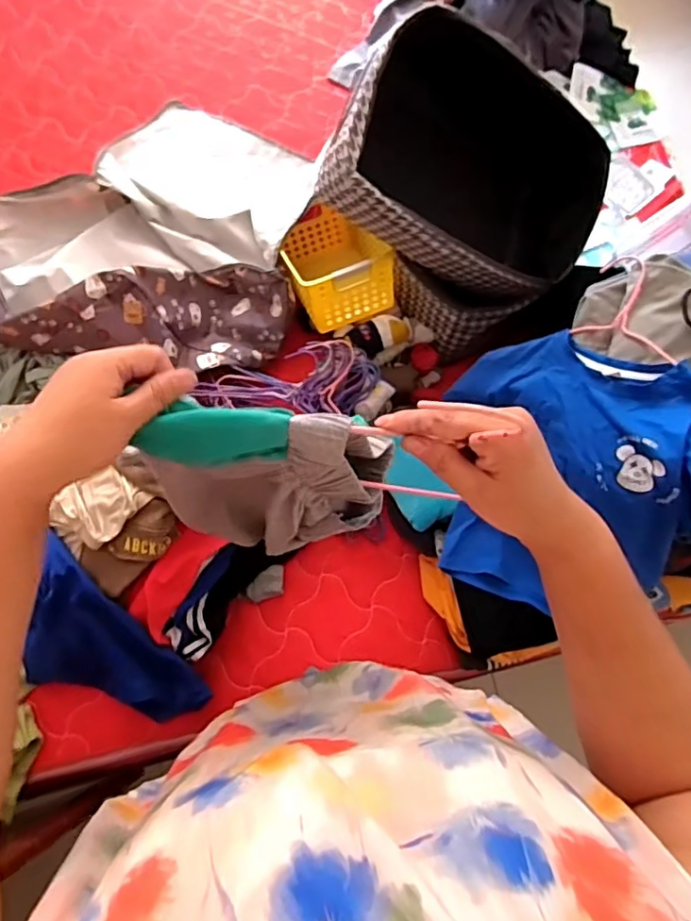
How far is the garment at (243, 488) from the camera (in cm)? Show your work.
Opposite edges: (129, 442), (387, 467)
Actual size: about 21.4 cm
Size in the image = sqrt((387 - 129)^2 + (467 - 442)^2) = 259 px
Focal length: about 580 px
Distance = focal length * actual size / size in the image = 580 * 21.4 / 259 = 47.9 cm
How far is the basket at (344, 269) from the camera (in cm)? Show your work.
Opposite edges: (326, 205), (326, 334)
Actual size: about 25.1 cm
Size in the image = 334 - 205 = 129 px
Distance = focal length * actual size / size in the image = 580 * 25.1 / 129 = 112.9 cm
